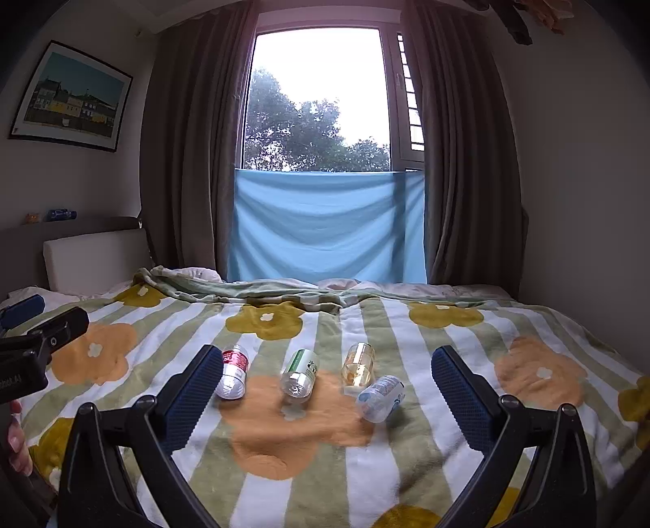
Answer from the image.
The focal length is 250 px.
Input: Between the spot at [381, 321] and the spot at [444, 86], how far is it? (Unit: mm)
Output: 970 mm
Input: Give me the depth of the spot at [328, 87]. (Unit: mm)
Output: 1033 mm
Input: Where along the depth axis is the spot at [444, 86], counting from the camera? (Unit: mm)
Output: 725 mm
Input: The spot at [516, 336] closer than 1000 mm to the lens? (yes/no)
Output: Yes
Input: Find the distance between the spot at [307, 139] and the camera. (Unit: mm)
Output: 1143 mm
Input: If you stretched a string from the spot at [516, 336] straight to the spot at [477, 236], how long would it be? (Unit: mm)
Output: 722 mm
